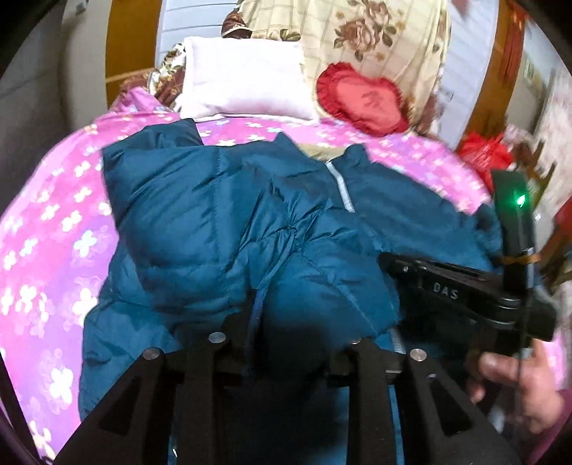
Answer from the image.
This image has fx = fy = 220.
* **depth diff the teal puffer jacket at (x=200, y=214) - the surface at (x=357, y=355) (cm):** 7.0
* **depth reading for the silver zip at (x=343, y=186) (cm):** 31.2
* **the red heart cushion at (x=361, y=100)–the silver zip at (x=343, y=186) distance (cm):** 67.9
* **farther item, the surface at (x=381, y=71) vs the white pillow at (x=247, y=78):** surface at (x=381, y=71)
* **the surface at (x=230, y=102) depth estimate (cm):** 49.2
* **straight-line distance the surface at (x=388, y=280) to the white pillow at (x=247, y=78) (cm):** 62.1
